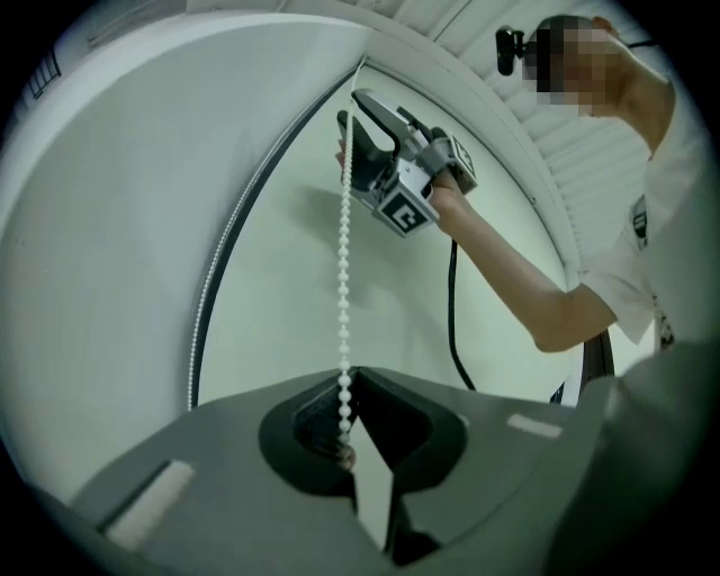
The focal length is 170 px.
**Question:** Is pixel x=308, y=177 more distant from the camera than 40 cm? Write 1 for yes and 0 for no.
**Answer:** 0

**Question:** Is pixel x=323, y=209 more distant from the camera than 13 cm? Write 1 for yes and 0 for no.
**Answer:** 1

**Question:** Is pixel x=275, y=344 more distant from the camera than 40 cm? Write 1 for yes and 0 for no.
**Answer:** 0

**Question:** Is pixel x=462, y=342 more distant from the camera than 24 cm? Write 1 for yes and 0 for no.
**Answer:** 1

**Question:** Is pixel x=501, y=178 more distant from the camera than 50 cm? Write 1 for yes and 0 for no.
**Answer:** 1

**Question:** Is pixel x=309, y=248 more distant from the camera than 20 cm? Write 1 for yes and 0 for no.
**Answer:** 1

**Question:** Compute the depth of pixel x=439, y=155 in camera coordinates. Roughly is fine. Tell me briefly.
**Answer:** Along the camera's viewing axis, pixel x=439, y=155 is 15 cm out.

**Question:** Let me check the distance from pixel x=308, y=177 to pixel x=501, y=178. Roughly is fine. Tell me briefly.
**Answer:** Straight-line distance, pixel x=308, y=177 to pixel x=501, y=178: 109 cm.

